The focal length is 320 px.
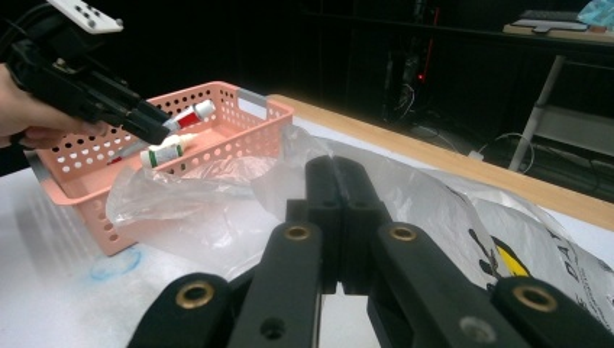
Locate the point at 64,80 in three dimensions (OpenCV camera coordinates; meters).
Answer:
(-0.209, -0.082, 0.270)

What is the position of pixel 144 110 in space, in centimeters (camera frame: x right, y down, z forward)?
(-17.0, -6.7, 32.8)

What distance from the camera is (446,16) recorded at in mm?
1647

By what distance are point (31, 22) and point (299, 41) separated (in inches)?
47.16

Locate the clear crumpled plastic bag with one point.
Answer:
(435, 210)

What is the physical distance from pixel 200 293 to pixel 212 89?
554 mm

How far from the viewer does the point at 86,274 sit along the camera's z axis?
0.314 metres

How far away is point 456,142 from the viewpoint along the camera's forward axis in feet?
5.810

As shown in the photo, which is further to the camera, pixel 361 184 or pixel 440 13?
pixel 440 13

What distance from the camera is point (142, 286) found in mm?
301

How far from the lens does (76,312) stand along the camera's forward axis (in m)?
0.279

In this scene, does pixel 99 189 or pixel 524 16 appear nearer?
pixel 99 189

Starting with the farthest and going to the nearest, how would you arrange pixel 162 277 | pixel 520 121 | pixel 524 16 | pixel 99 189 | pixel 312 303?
pixel 520 121
pixel 524 16
pixel 99 189
pixel 162 277
pixel 312 303

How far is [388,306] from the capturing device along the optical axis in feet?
0.236

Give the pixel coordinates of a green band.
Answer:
(158, 155)

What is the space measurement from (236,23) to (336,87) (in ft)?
2.162

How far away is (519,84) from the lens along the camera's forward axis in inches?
56.11

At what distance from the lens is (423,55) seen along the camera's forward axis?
6.126ft

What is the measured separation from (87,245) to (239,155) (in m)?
0.196
